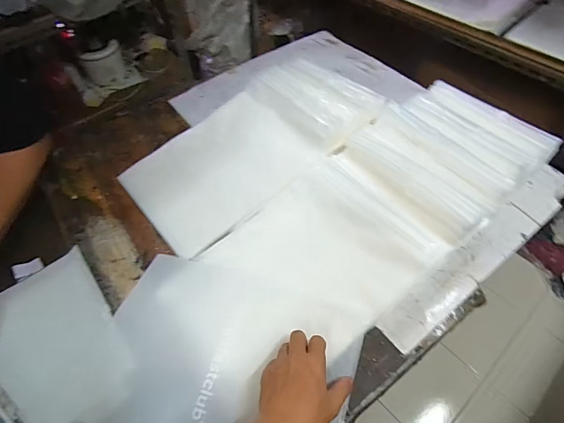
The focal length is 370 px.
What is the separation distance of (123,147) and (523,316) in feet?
4.421

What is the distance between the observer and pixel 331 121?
678mm

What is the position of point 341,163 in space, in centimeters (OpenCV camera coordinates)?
(10.2, -8.3, 63.5)

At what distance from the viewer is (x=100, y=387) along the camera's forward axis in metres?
0.480

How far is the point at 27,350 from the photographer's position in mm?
517

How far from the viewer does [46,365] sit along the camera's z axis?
499 millimetres

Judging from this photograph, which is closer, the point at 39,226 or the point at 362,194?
the point at 362,194

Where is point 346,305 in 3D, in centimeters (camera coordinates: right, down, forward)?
(9.2, 13.3, 52.1)

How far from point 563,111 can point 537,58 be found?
23.22 inches

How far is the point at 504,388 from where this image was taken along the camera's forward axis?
1189 millimetres

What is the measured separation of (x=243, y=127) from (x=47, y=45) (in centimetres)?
103.7

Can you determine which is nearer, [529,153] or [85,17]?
[529,153]

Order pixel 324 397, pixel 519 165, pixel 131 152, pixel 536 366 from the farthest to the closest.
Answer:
pixel 536 366
pixel 131 152
pixel 519 165
pixel 324 397

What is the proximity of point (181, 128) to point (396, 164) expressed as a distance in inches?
18.22

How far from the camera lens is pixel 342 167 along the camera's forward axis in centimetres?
62.8

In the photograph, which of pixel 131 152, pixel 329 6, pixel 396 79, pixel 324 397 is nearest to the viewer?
pixel 324 397

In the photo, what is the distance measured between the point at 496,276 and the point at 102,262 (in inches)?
50.05

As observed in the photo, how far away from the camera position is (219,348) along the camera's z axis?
1.634ft

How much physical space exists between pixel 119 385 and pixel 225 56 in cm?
188.8

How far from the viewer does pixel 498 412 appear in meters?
1.165

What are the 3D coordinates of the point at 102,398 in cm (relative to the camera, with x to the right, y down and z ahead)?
(-23.2, 24.2, 47.5)

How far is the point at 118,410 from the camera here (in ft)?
1.544

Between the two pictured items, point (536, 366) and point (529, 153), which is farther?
point (536, 366)
